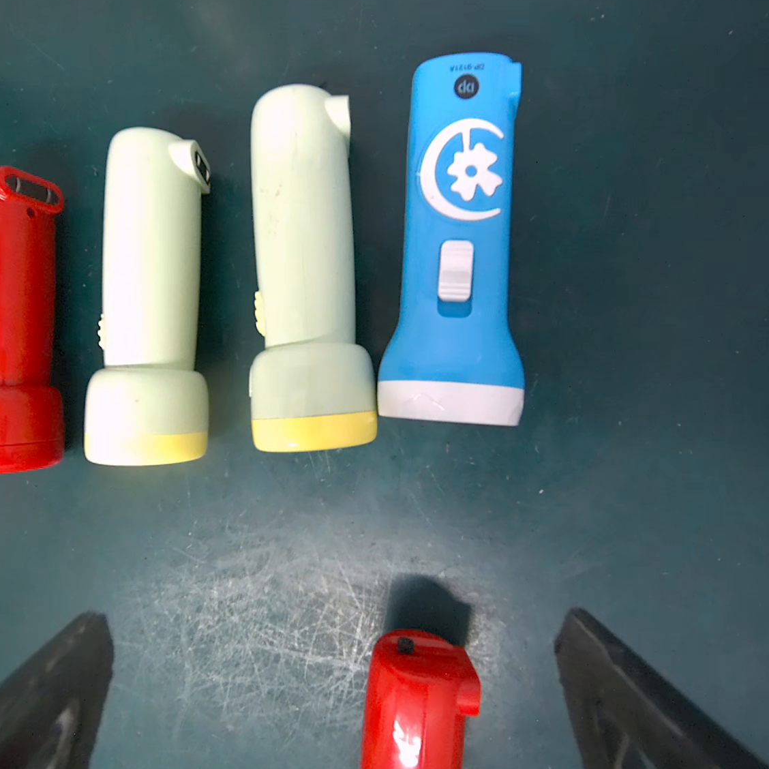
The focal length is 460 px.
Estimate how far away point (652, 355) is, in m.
0.168
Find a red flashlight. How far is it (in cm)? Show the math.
Pixel: (418, 716)
Edge pixels: (364, 711), (465, 720)
Span in the image = √((465 − 364)² + (720 − 711)²) = 101 px
True span ≈ 3.4 cm
Depth = focal length × true span / span in the image = 460 × 3.4 / 101 = 15.5 cm
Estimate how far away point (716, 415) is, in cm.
16.3
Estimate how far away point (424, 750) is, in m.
0.151
